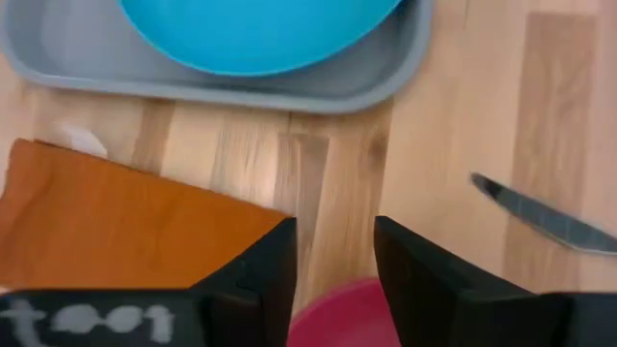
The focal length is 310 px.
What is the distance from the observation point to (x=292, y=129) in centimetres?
24.1

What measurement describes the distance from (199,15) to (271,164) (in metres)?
0.142

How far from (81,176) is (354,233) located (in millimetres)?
224

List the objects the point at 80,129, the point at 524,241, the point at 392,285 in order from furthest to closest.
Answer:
the point at 80,129
the point at 524,241
the point at 392,285

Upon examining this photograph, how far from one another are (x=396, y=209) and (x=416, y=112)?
7.3 centimetres

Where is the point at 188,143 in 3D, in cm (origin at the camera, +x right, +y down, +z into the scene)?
(-9.6, -2.3, 25.0)

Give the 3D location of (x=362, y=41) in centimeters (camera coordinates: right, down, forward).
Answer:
(4.2, -10.1, 24.0)

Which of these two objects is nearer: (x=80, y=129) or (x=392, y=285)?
(x=392, y=285)

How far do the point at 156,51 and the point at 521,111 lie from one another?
0.290 m

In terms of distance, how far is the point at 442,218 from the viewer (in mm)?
219

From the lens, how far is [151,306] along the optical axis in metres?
0.035

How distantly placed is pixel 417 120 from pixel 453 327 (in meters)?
0.191

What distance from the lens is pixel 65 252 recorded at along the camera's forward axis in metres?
0.250

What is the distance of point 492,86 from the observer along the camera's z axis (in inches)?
8.91

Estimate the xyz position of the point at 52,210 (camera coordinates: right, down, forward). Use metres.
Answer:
(-0.209, 0.030, 0.254)

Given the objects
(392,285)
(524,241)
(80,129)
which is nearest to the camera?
(392,285)

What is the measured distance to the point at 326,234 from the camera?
22.8 cm

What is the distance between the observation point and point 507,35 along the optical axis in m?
0.230

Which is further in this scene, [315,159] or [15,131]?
[15,131]

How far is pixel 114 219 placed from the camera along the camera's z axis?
0.247 metres

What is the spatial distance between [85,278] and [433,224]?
10.60 inches

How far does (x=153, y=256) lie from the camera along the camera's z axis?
0.240 metres
